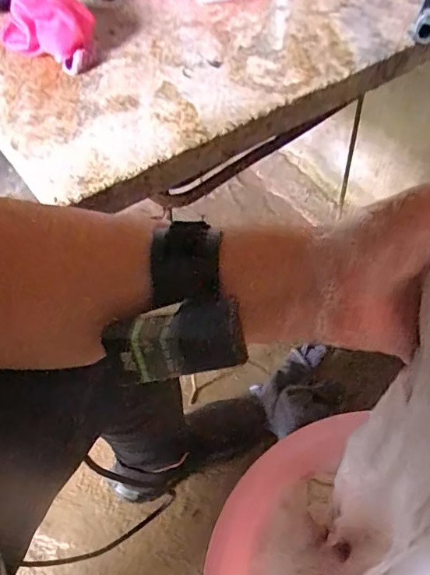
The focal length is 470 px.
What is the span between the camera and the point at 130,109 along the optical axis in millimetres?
513

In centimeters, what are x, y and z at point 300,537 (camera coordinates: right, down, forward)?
(11.3, 33.2, 53.4)

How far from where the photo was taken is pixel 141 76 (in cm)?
55.6

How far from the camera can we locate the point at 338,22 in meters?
0.613

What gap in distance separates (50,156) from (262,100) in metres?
0.205

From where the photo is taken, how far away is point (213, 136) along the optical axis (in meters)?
0.484

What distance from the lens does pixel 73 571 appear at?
2.031 ft

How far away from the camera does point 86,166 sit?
458 millimetres

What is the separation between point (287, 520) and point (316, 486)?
60 mm

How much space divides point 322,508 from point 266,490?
7.8cm

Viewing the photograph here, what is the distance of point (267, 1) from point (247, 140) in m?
0.234

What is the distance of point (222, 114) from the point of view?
504 mm

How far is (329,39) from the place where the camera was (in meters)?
0.588

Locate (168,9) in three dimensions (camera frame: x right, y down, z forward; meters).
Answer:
(-0.047, -0.279, 0.645)

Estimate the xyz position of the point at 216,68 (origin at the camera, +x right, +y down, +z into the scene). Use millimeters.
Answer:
(6, -195, 562)

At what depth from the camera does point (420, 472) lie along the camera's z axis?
35.5 centimetres
